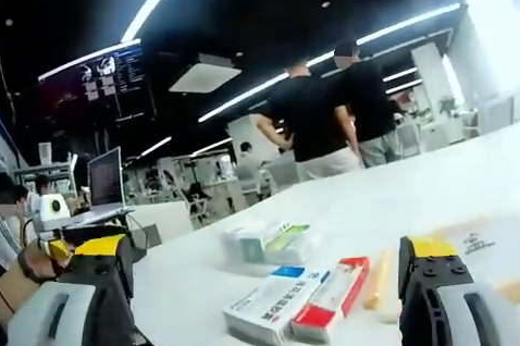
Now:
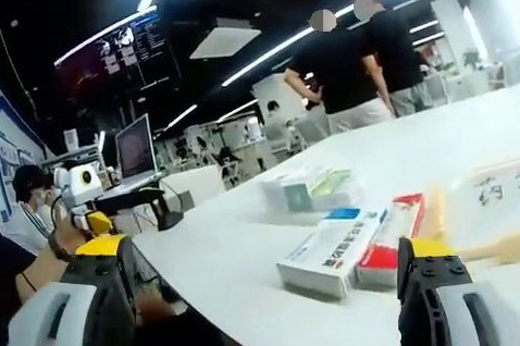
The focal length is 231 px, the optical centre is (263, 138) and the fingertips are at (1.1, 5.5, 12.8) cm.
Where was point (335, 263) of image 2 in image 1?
[271, 317]
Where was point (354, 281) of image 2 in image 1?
[289, 334]
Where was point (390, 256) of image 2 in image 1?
[322, 316]
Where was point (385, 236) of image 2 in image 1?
[322, 297]
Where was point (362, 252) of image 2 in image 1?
[298, 310]
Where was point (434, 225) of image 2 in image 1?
[373, 289]
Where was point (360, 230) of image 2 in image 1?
[301, 288]
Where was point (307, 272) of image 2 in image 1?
[246, 322]
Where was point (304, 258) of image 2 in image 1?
[247, 309]
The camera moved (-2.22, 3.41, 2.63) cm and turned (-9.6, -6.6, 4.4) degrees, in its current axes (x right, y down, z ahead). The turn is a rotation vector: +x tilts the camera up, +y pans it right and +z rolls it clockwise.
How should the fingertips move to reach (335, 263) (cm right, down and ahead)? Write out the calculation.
Match in image 1: (271, 317)
Lens distortion: too large to triangulate
Depth ≈ 18.5 cm
Right of the camera ≈ 6.7 cm
Down from the camera ≈ 11.8 cm
From the fingertips = (right, down, depth) − fingertips = (6.7, 11.8, 18.5) − (1.1, 5.5, 12.8) = (5.6, 6.3, 5.7) cm
Is that point where the fingertips would close? no
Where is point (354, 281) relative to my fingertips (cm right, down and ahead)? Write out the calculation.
Match in image 1: (289, 334)
Lens distortion: too large to triangulate
Depth ≈ 17.3 cm
Right of the camera ≈ 8.4 cm
Down from the camera ≈ 13.4 cm
From the fingertips = (right, down, depth) − fingertips = (8.4, 13.4, 17.3) − (1.1, 5.5, 12.8) = (7.3, 7.9, 4.5) cm
Is that point where the fingertips would close? no
